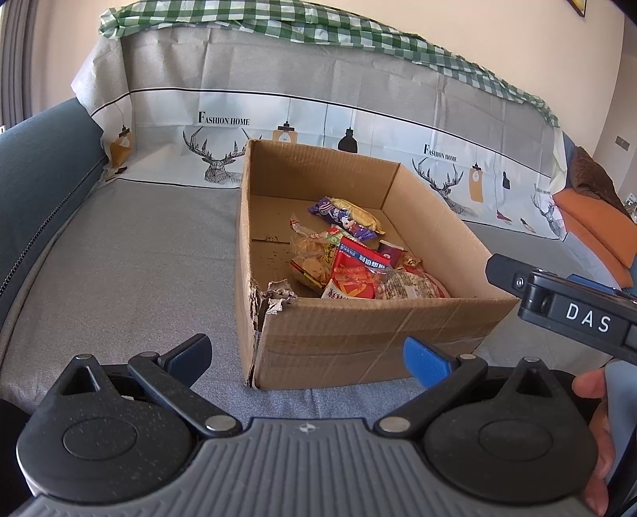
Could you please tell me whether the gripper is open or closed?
It is open.
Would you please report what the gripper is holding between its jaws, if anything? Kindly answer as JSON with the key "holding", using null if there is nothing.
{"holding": null}
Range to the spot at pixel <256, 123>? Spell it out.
Sixty-five centimetres.
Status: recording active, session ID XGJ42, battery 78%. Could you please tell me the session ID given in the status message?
XGJ42
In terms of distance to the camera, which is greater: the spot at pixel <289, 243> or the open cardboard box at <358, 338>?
The spot at pixel <289, 243>.
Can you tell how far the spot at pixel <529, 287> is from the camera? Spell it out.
Ten centimetres.
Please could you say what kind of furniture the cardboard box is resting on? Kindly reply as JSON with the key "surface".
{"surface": "grey sofa seat"}
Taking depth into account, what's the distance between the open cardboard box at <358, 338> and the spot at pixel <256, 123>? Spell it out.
Sixty centimetres.
